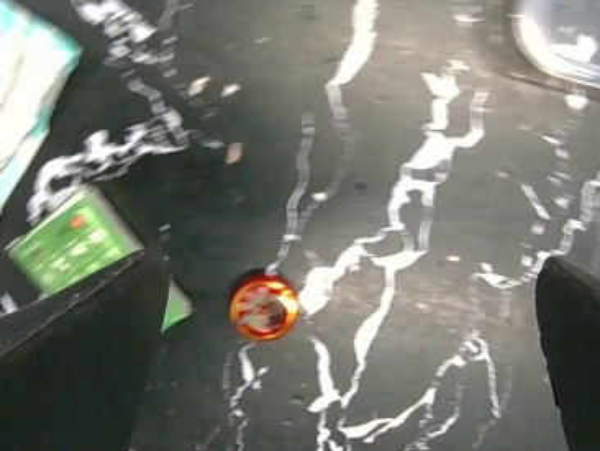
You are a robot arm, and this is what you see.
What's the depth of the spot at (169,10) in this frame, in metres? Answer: I'd estimate 0.236m.
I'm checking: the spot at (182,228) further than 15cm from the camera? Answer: yes
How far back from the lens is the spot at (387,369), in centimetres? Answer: 27.0cm from the camera.
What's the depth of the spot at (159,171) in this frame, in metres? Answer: Depth: 0.248m.
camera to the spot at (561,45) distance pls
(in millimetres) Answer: Estimated at 246mm.
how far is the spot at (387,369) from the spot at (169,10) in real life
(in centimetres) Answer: Close to 16.6cm.
